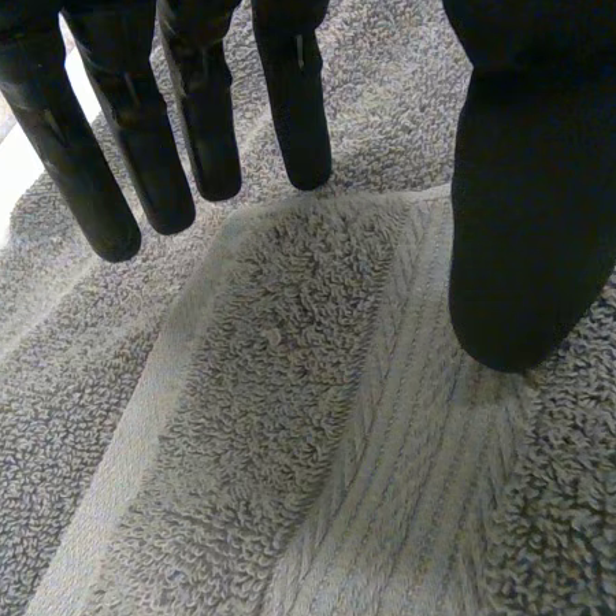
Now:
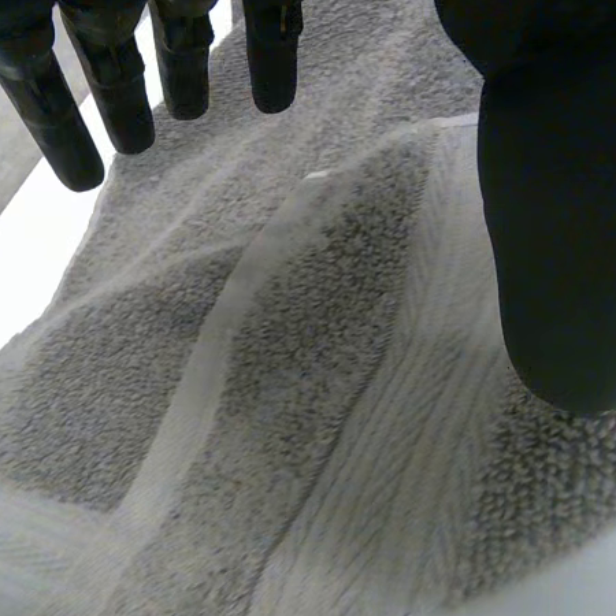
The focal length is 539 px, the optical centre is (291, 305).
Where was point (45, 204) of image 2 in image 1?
out of view
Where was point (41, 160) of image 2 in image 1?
out of view
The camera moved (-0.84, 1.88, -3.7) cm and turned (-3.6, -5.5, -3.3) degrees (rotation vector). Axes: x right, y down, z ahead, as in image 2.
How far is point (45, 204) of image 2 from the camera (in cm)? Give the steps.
Same point in image 1: out of view, so can't triangulate
Depth by eye ~ 53.1 cm
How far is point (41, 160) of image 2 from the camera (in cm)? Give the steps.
Same point in image 1: out of view, so can't triangulate
Depth by eye ~ 62.8 cm
